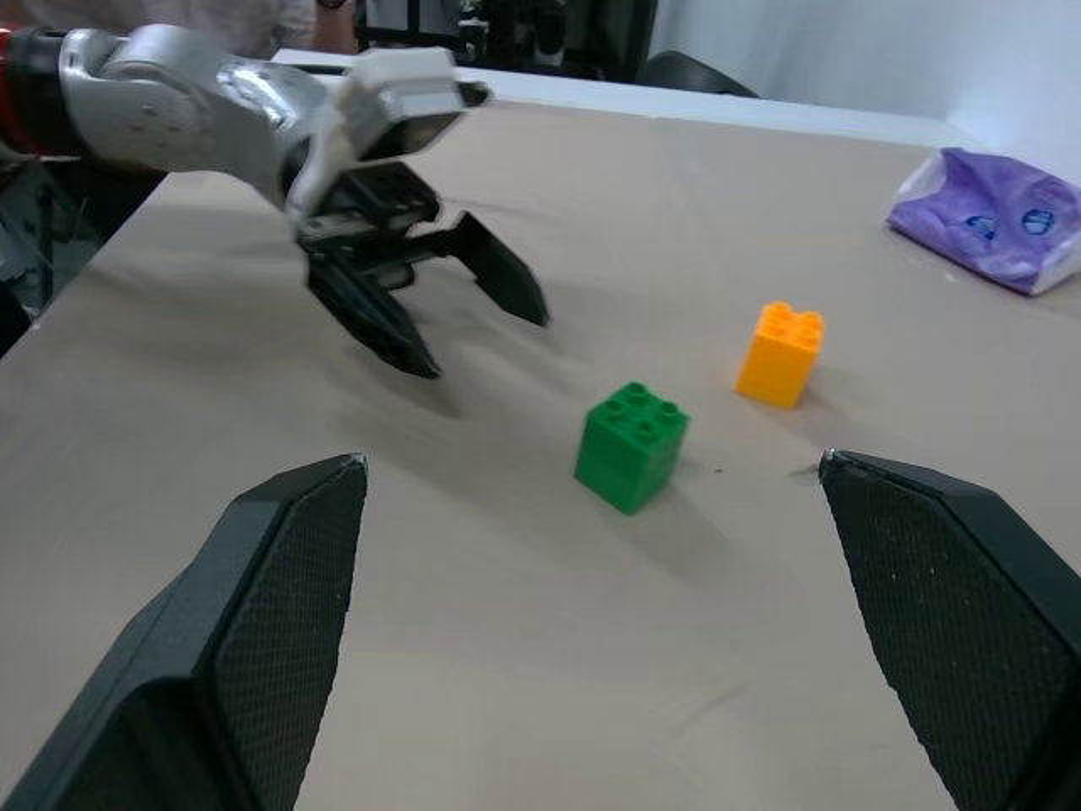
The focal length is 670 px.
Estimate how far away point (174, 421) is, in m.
0.279
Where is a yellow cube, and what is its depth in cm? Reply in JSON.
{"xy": [786, 345], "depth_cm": 31.2}
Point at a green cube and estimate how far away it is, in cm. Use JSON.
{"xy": [632, 440], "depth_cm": 25.0}
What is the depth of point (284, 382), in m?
0.304
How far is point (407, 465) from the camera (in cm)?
27.5
